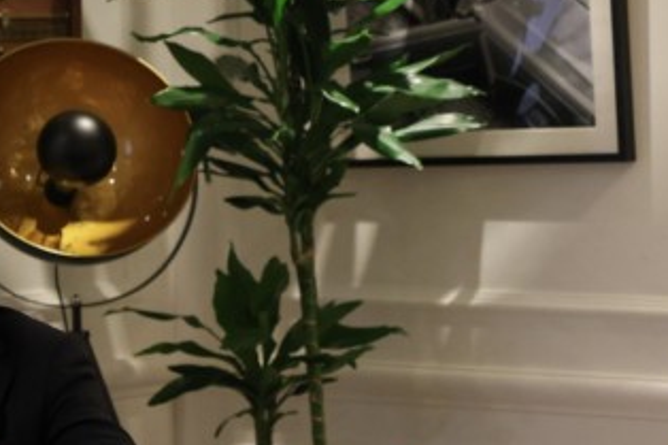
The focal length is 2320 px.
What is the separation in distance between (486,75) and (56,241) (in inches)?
40.4

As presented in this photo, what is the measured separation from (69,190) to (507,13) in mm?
1037

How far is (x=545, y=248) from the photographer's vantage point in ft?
16.9

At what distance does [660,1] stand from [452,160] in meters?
0.61

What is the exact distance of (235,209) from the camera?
556 cm

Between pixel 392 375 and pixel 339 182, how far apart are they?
0.56m

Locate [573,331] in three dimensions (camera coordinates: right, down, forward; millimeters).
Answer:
(527, 239, 5107)

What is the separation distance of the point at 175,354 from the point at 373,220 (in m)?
0.58

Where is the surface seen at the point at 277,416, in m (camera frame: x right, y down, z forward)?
(-0.12, 0.42, 5.09)

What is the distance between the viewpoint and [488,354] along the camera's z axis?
5.23 metres

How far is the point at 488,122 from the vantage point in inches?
202

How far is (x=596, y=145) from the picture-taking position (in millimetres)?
5014

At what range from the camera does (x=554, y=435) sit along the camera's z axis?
5.12 meters

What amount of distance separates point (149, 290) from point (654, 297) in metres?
1.20

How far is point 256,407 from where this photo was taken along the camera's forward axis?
199 inches

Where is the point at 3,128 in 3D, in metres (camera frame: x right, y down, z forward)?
(-0.68, -0.19, 4.78)

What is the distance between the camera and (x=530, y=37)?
5.08 metres

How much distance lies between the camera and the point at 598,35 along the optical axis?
499 cm
